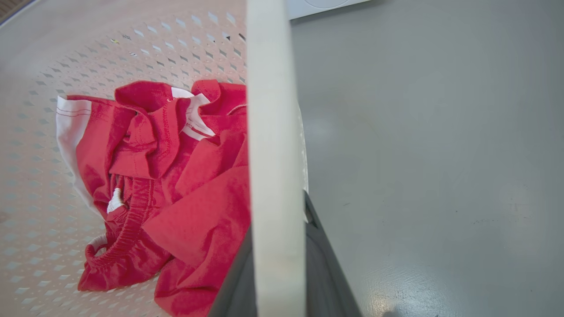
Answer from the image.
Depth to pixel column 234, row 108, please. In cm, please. 21.0 centimetres.
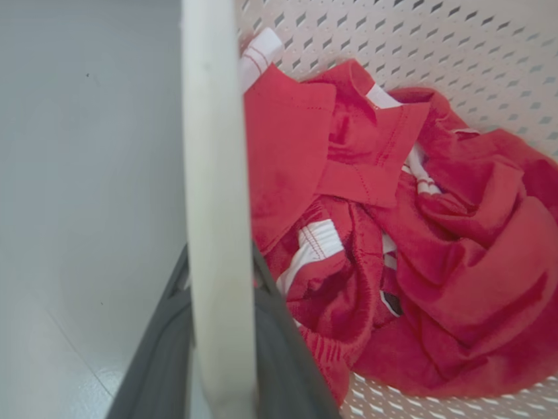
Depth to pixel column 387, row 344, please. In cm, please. 19.2 centimetres.
